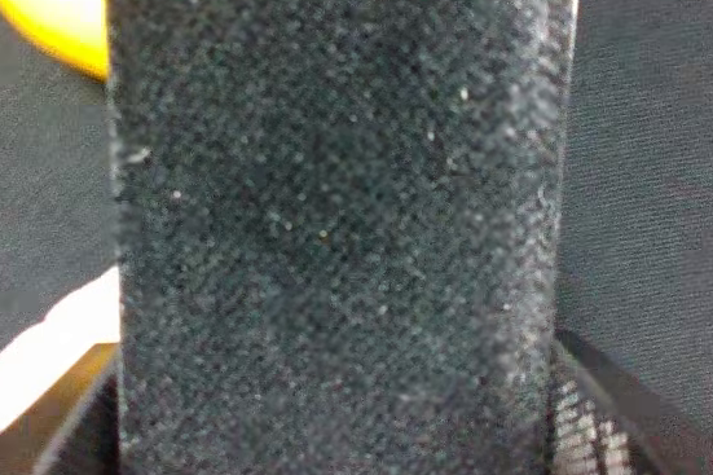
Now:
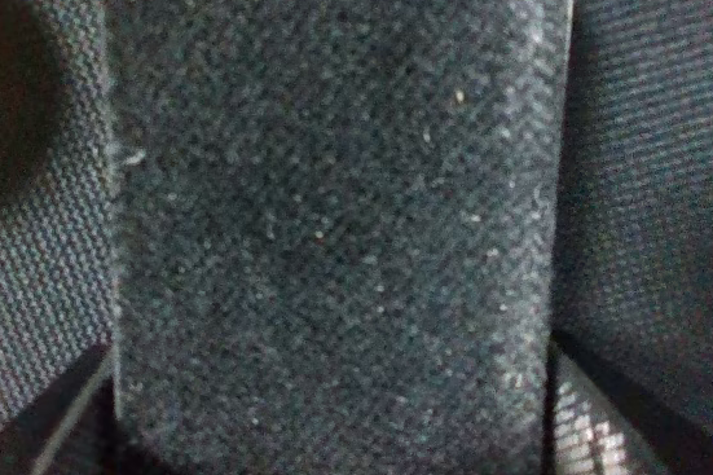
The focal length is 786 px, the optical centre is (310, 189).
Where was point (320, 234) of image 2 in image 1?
moved
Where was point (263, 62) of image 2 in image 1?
moved
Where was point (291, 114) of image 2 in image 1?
moved
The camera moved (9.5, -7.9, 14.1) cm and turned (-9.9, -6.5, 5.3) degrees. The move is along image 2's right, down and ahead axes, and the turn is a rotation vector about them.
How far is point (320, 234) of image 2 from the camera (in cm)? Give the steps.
Match in image 1: it moved, so can't triangulate
Depth by eye ≈ 9.1 cm
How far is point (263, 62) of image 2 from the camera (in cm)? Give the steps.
Match in image 1: it moved, so can't triangulate
Depth by eye ≈ 8.7 cm
